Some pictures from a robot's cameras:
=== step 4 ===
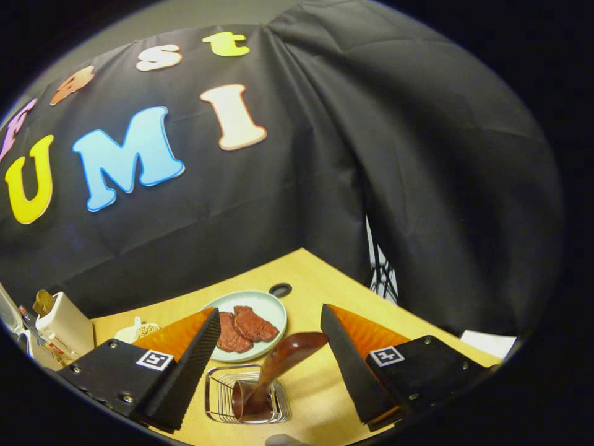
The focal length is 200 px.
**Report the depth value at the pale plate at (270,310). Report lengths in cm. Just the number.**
33.9

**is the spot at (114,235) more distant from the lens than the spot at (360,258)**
Nope.

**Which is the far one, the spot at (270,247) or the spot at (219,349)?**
spot at (270,247)

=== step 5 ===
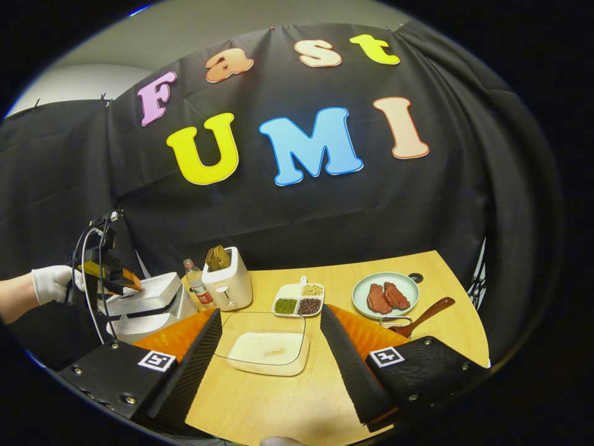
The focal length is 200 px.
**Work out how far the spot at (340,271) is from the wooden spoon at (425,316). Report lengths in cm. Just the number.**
44.0

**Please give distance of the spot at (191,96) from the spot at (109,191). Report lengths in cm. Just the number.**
74.7

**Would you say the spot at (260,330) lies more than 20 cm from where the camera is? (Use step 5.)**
Yep.

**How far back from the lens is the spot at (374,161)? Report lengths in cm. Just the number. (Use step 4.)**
56.0

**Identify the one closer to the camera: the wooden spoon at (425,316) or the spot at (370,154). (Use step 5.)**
wooden spoon at (425,316)

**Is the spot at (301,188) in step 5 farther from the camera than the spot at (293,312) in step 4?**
Yep.

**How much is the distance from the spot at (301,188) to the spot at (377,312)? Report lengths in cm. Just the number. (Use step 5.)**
54.6

